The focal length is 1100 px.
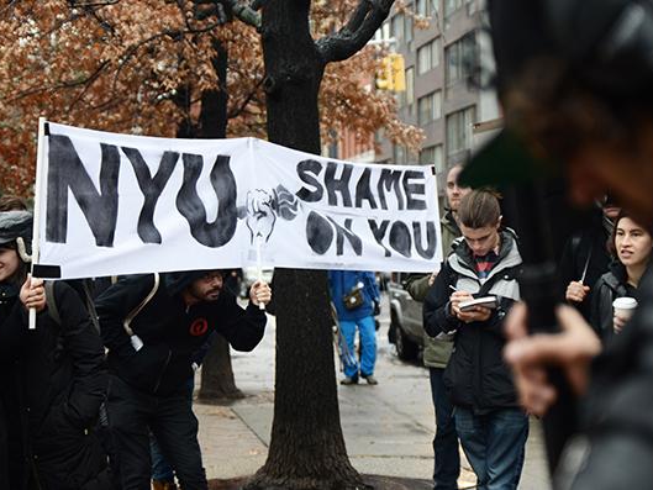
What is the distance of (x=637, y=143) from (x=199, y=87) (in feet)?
35.8

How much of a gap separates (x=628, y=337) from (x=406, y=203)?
245 inches

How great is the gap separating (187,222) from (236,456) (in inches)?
132

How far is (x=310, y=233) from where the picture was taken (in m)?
6.89

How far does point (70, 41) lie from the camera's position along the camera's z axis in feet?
39.2

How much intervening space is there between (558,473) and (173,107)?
12042 mm

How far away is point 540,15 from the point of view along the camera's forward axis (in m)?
1.46

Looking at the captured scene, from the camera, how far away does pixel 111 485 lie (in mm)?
5575

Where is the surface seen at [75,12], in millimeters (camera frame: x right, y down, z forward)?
(-2679, -2481, 11761)

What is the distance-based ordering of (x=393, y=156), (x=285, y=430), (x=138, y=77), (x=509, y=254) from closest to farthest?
(x=509, y=254) < (x=285, y=430) < (x=138, y=77) < (x=393, y=156)

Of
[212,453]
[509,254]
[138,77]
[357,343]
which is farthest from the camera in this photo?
[357,343]

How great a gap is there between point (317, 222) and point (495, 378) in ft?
5.46

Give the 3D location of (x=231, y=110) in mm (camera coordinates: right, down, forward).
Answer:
(-1213, -1717, 14063)

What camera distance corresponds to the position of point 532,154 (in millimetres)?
1584

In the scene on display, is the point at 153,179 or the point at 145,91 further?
the point at 145,91

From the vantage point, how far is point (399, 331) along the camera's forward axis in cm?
1752

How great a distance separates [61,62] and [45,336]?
7.68 m

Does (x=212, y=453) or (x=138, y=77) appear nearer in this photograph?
(x=212, y=453)

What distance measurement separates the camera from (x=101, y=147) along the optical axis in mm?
5999

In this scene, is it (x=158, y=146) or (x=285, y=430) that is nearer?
(x=158, y=146)

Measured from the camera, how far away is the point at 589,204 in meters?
1.60

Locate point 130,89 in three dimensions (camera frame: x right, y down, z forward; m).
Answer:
(-2.38, -1.89, 13.35)

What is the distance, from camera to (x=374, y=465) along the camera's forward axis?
8.65m
